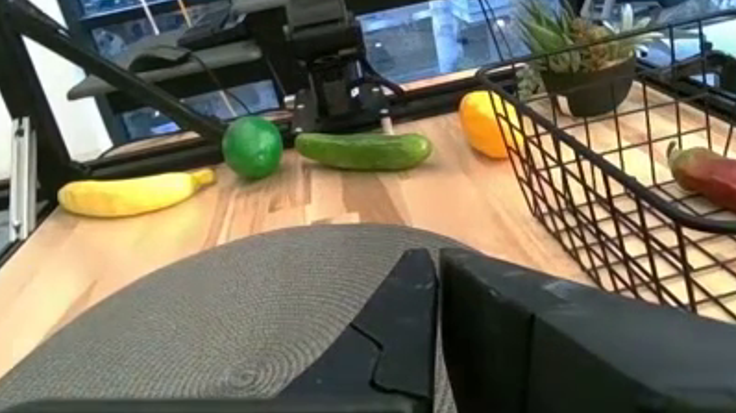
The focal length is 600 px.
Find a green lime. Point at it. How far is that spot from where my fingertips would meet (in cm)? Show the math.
Where the fingertips would meet: pixel (438, 270), depth ≈ 10.9 cm
Green lime: pixel (250, 147), depth ≈ 65.4 cm
Ahead = object depth − fingertip depth = 65.4 − 10.9 = 54.5 cm
Right of the fingertips ≈ -15.2 cm
Down from the fingertips ≈ -4.2 cm
Total distance = √(ahead² + right² + down²) = √(54.5² + (-15.2)² + (-4.2)²) = 56.7 cm
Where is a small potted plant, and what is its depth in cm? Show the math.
Location: (583, 73)
Opposite edges: (578, 116), (585, 20)
Size in the image = √((585 − 578)² + (116 − 20)²) = 96 px
Real size ≈ 10.1 cm
Distance from the camera = focal length × real size / size in the image = 600 × 10.1 / 96 = 63.1 cm
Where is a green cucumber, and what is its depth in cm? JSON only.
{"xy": [354, 150], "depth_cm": 63.3}
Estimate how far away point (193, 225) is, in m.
0.592
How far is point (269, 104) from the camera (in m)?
1.137
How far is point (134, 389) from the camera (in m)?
0.353
